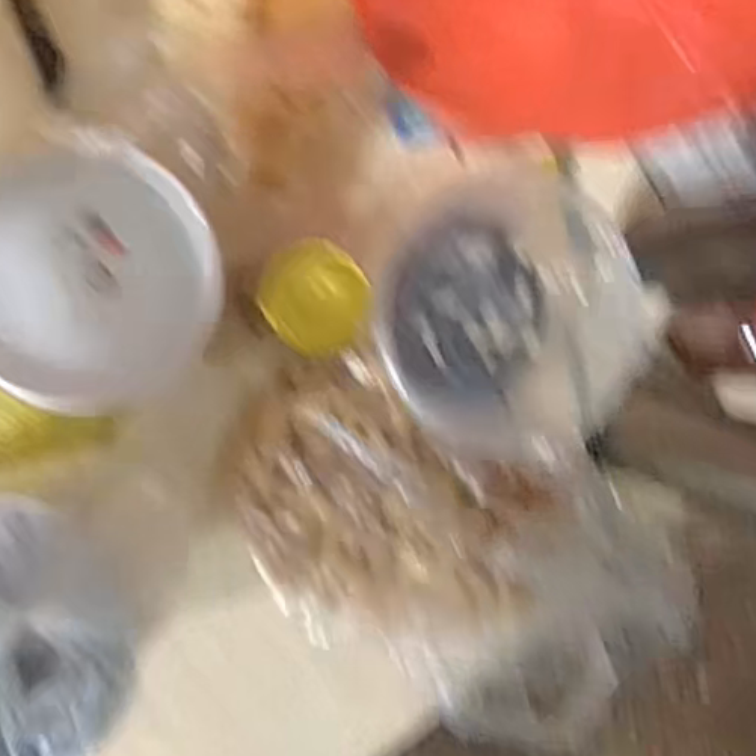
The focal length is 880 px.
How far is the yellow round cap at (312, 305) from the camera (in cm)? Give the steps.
Endpoints: (312, 238), (312, 358)
Actual size ≈ 6.5 cm
Apparent size = 358 - 238 = 120 px
Depth = focal length * actual size / apparent size = 880 * 6.5 / 120 = 47.7 cm
